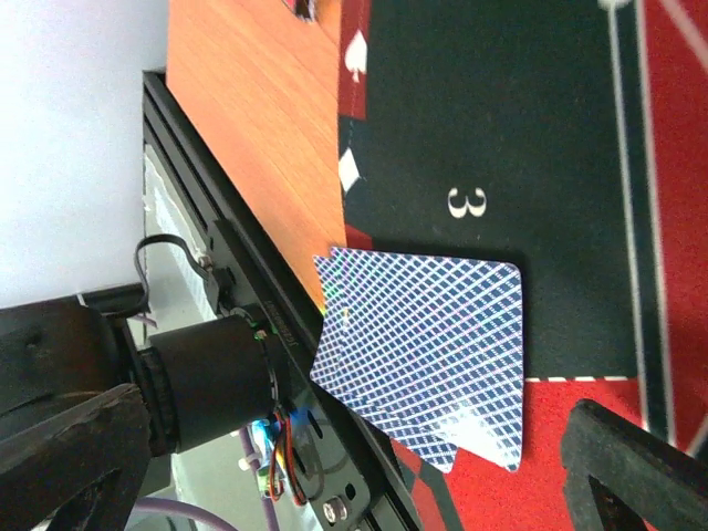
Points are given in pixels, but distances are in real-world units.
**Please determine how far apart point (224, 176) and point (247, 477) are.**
Roughly 236mm

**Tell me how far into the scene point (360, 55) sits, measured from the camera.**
Roughly 155mm

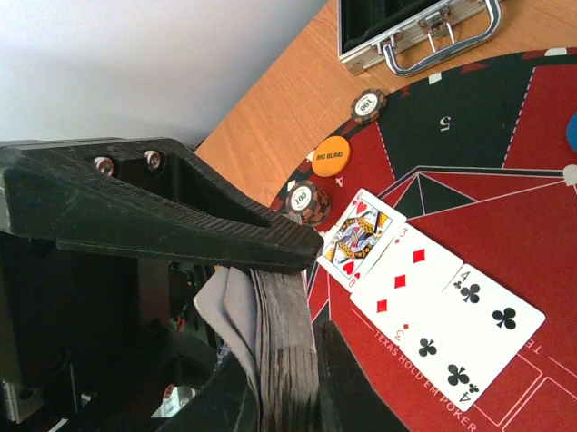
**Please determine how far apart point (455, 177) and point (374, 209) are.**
Roughly 75mm

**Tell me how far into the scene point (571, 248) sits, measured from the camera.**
Roughly 230mm

